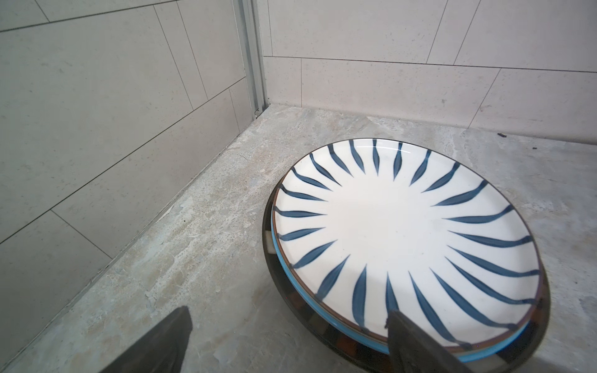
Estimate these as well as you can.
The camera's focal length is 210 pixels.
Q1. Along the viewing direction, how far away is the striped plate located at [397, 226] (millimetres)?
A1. 183mm

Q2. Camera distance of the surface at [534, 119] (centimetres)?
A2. 32.3cm

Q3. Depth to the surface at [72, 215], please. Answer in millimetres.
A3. 220mm

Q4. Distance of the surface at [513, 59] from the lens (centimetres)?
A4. 29.3cm

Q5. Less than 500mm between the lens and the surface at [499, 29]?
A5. yes

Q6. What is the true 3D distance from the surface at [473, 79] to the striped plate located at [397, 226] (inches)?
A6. 12.1in

